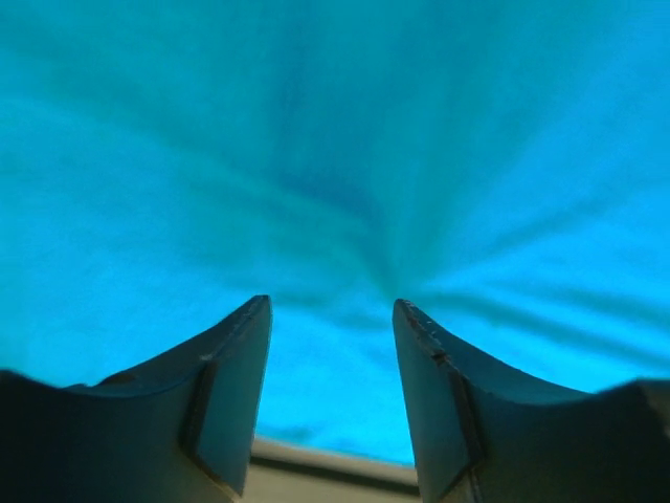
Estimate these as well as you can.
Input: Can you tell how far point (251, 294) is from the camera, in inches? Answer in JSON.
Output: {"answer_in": 6.8}
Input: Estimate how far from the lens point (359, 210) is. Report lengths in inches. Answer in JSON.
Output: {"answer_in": 5.9}
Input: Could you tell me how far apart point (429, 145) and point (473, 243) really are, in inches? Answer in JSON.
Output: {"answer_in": 1.7}
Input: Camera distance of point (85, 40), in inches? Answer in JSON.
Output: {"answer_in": 4.7}
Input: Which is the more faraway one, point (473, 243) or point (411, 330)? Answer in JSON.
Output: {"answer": "point (473, 243)"}
